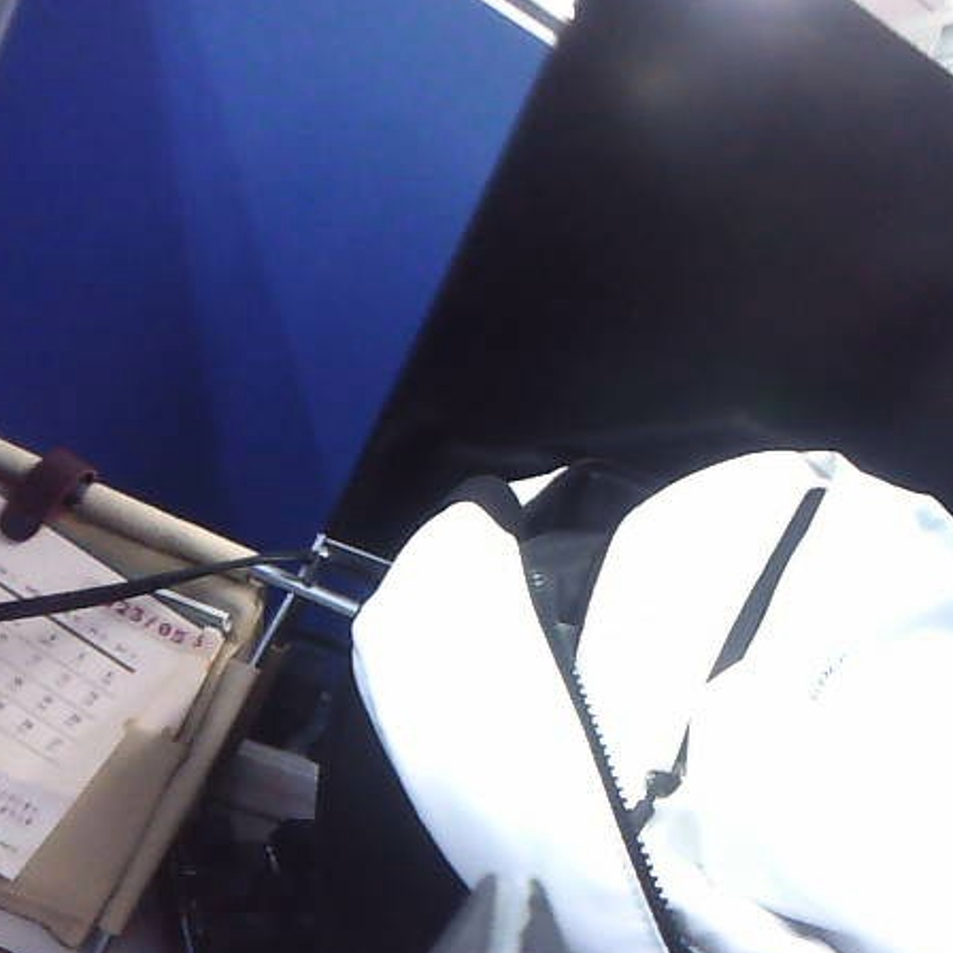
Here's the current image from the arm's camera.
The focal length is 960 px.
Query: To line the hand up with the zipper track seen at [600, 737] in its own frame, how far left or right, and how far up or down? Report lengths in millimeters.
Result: 6 millimeters to the right and 138 millimeters down.
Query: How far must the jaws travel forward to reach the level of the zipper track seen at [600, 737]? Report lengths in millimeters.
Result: 174 millimeters.
